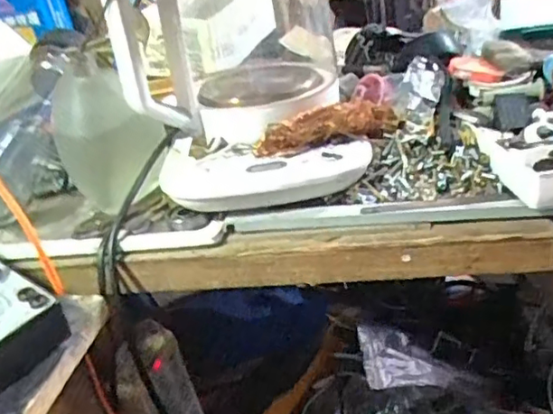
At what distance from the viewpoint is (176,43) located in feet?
1.60

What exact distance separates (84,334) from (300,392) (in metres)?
0.40

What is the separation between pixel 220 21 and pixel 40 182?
32.9 centimetres

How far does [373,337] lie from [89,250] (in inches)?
15.46

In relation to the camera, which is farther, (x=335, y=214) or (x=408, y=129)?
(x=408, y=129)

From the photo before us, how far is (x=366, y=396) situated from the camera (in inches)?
27.19

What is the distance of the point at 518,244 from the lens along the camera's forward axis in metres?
0.40

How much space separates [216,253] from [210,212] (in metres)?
0.04

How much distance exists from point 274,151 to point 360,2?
144.8cm

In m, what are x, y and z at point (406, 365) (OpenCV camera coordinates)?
(0.148, 0.181, 0.675)

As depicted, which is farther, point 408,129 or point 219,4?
point 219,4

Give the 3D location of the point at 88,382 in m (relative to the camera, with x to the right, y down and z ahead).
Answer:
(-0.146, 0.137, 0.478)

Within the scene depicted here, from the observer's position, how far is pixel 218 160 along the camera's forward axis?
497mm

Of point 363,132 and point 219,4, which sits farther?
point 219,4

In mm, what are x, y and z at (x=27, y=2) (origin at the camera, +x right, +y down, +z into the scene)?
(-350, -289, 875)

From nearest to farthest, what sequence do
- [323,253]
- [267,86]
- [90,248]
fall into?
[323,253] < [90,248] < [267,86]

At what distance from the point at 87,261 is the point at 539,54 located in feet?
1.35

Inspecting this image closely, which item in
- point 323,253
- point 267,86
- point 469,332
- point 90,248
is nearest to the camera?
point 323,253

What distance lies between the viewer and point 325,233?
437 millimetres

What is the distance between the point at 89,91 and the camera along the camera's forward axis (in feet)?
1.58

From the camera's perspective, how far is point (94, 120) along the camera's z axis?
48.9 cm

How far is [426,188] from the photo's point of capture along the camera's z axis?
1.458ft

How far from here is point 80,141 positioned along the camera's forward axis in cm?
48.4
